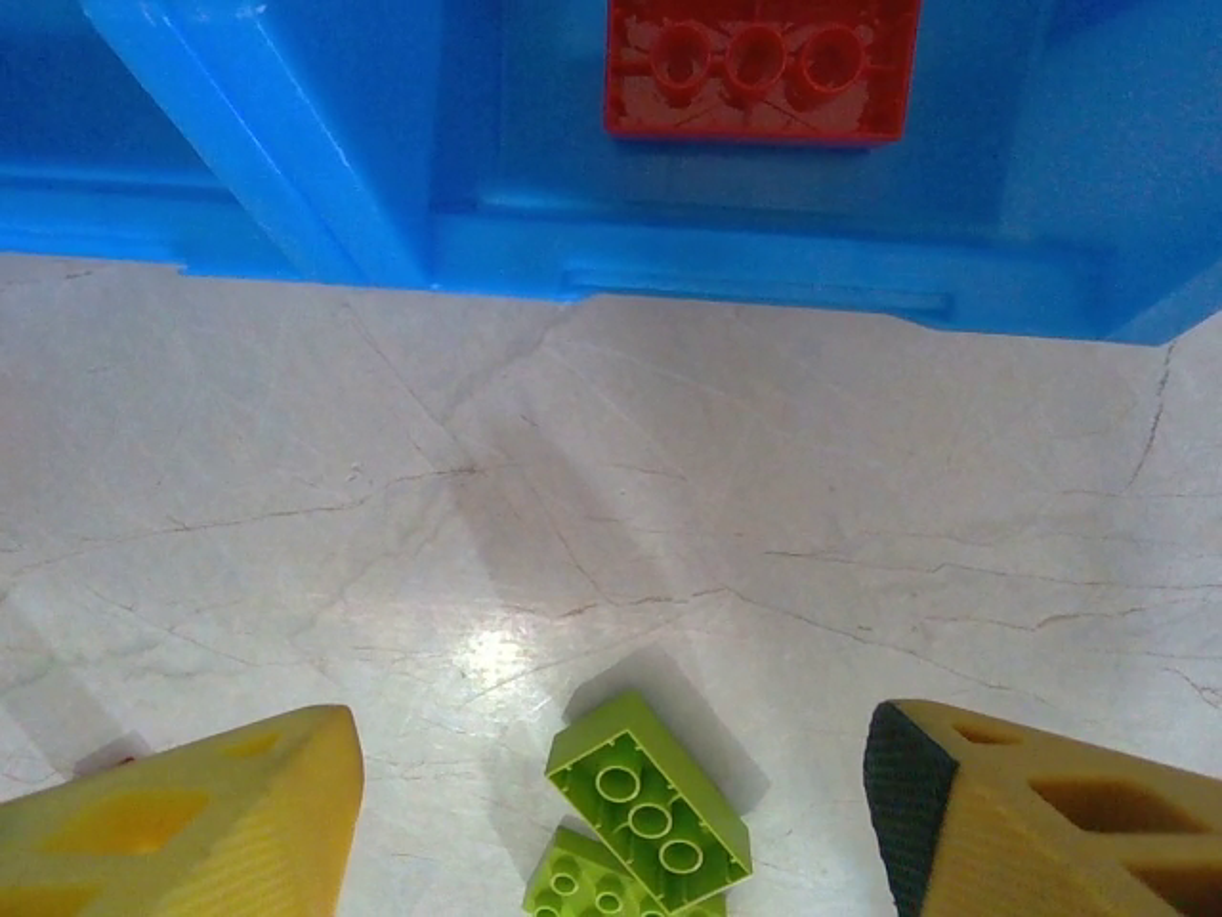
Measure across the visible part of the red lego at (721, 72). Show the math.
Physical size ≈ 6.5 cm
Opposite edges: (608, 72), (911, 72)
Size in the image = 911 - 608 = 303 px
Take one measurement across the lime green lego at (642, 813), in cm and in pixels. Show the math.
Physical size ≈ 3.6 cm
Opposite edges: (607, 843), (697, 768)
Size in the image = √((697 - 607)² + (843 - 768)²) = 117 px
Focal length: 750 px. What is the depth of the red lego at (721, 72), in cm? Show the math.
Depth = focal length × physical size / size in the image = 750 × 6.5 / 303 = 16.1 cm
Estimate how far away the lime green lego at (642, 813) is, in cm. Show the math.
Depth = focal length × physical size / size in the image = 750 × 3.6 / 117 = 23.1 cm
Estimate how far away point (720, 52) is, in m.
0.16
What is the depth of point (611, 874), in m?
0.25
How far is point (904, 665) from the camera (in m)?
0.22
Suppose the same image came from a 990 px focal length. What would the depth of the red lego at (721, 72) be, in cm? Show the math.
Depth = focal length × physical size / size in the image = 990 × 6.5 / 303 = 21.2 cm
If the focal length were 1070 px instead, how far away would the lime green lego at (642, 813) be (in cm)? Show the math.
Depth = focal length × physical size / size in the image = 1070 × 3.6 / 117 = 32.9 cm
